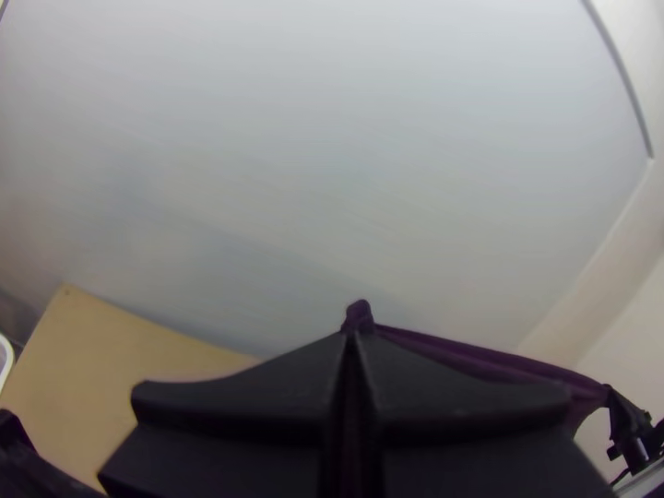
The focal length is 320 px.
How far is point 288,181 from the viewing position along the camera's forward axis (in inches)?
21.86

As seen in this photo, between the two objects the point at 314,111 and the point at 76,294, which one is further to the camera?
the point at 76,294

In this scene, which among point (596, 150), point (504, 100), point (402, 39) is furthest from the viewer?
point (596, 150)

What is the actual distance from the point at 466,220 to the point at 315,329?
16.68 inches

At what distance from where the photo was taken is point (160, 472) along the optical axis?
0.03 metres

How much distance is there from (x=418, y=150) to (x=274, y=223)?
0.30 meters

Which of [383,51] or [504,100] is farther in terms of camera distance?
[504,100]

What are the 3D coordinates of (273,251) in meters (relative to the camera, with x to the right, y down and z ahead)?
(-0.115, 0.004, 0.617)

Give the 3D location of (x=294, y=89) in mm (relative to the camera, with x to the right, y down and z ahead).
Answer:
(-64, -262, 477)

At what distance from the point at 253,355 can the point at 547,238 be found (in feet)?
2.71

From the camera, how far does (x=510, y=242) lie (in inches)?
27.50

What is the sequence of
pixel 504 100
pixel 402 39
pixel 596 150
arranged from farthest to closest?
1. pixel 596 150
2. pixel 504 100
3. pixel 402 39

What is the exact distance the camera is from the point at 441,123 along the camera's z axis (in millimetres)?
536

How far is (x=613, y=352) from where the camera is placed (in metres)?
0.75

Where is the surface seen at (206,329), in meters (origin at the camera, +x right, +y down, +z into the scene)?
(-0.293, 0.185, 0.682)

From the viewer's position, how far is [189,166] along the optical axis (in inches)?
20.10

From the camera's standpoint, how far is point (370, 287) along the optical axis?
2.285 feet

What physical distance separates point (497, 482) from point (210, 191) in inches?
22.78

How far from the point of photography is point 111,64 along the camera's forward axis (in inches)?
15.19

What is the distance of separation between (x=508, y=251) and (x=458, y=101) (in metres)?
0.40

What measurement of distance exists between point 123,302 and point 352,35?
0.71 metres

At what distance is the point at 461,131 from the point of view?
0.55m
